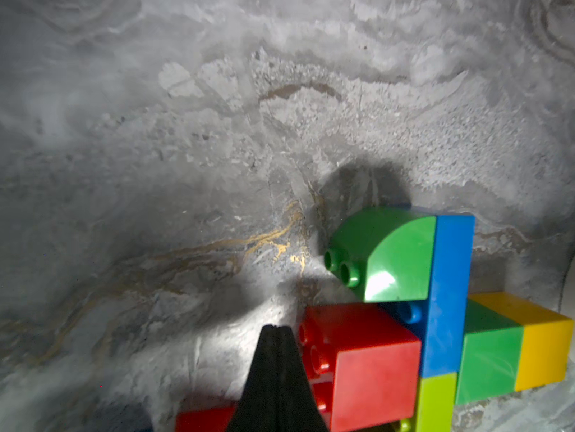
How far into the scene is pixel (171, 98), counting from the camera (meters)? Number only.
0.092
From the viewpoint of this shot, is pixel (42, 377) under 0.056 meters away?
no
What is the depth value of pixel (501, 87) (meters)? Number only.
0.142
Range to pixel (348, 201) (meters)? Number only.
0.121
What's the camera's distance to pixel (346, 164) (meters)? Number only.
0.119
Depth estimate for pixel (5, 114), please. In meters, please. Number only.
0.078
